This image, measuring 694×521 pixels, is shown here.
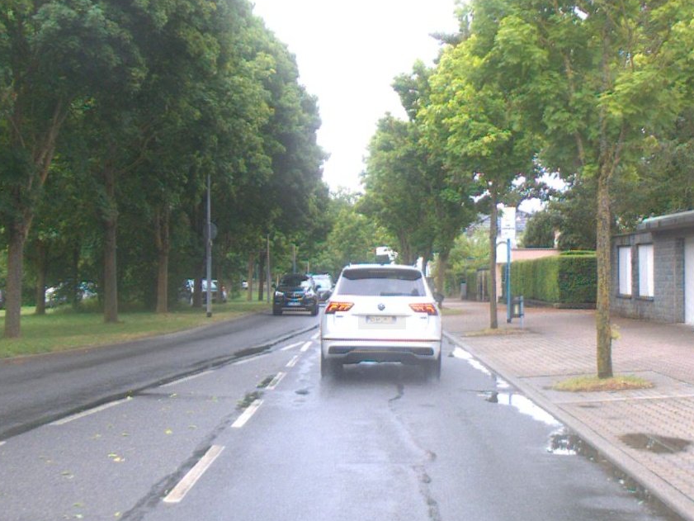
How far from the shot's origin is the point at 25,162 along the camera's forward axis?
94.8 ft

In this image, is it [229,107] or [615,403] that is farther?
[229,107]

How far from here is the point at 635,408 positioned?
14.7m

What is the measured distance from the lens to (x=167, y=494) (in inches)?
359

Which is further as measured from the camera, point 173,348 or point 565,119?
point 173,348

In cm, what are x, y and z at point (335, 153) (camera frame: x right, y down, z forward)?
(-51, -468, 6127)

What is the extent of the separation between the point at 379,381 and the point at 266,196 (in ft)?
137

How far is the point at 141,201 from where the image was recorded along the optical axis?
4428 centimetres

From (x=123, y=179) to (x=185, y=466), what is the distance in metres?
35.8

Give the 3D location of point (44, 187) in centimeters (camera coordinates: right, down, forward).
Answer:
(-680, -157, 3030)

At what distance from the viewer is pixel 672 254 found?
33.4 m

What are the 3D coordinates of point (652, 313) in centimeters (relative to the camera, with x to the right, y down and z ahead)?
(831, 138, 3592)

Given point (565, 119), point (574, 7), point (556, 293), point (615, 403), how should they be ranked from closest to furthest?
point (615, 403), point (565, 119), point (574, 7), point (556, 293)

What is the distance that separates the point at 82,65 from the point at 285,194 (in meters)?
32.0

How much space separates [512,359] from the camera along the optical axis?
77.1ft

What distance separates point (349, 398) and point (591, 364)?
6.29 metres

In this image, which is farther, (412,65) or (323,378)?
(412,65)

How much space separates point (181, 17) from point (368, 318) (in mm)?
11313

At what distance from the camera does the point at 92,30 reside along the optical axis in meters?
26.1

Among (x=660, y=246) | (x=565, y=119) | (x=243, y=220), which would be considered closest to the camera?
(x=565, y=119)

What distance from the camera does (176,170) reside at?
145 feet

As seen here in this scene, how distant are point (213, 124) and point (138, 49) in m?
9.12

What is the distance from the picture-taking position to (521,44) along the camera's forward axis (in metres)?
17.7
